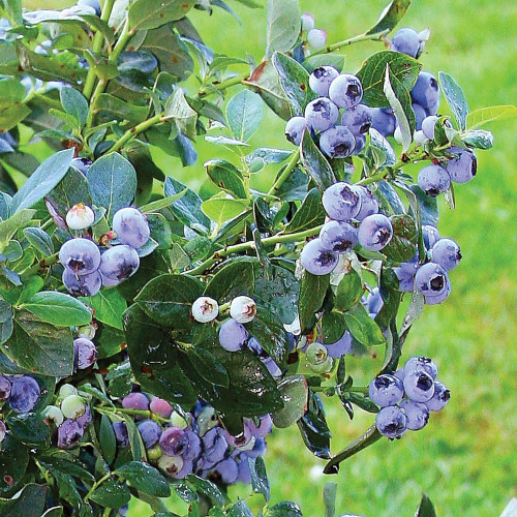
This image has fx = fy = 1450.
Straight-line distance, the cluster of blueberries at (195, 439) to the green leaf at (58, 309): 17.7 cm.
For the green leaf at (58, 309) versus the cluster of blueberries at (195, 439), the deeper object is the cluster of blueberries.
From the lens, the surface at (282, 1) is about 71.0 cm away.
